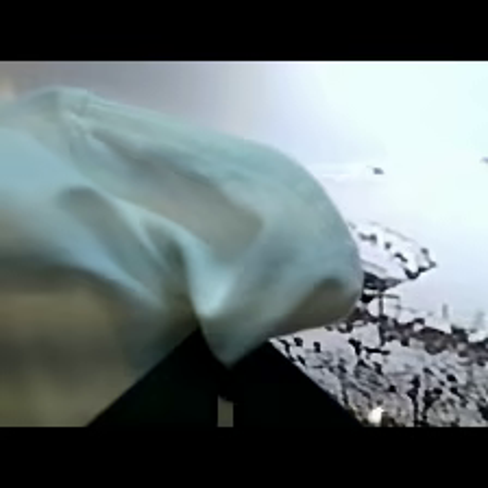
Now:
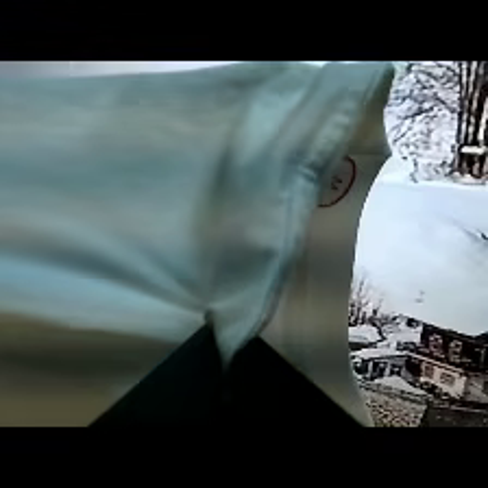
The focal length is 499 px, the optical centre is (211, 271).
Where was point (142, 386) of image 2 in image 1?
on the gripper
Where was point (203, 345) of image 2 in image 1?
on the gripper
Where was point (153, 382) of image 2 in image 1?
on the gripper
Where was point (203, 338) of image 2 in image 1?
on the gripper
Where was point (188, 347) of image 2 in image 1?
on the gripper
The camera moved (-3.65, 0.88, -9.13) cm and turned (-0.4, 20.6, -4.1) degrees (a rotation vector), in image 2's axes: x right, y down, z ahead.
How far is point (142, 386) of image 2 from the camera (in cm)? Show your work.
In image 1: it moves with the camera, so can't triangulate
Depth: about 11.3 cm
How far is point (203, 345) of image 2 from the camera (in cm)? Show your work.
In image 1: it moves with the camera, so can't triangulate
Depth: about 13.9 cm
